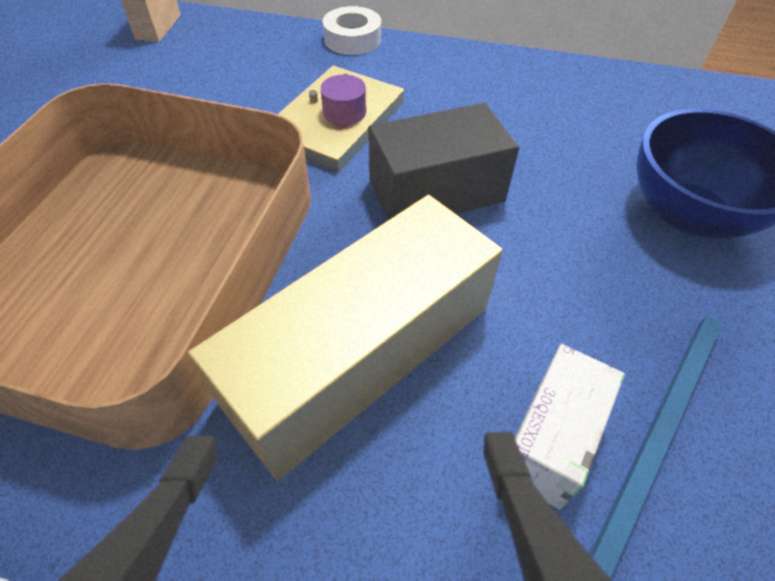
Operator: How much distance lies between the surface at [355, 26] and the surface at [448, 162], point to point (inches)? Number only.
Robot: 11
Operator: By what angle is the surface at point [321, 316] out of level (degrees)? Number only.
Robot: 0
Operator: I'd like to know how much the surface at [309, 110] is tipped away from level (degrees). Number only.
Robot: 0
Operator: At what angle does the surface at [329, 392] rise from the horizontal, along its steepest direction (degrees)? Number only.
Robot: 89
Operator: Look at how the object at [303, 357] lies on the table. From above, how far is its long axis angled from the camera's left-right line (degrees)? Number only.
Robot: 42
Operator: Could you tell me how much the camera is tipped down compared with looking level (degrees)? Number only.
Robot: 53
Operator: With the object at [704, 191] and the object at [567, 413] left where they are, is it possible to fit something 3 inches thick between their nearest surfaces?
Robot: Yes
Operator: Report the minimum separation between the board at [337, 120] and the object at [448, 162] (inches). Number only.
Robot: 1
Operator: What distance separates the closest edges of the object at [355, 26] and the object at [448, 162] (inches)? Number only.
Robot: 7
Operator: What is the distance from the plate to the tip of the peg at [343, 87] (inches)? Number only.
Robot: 1
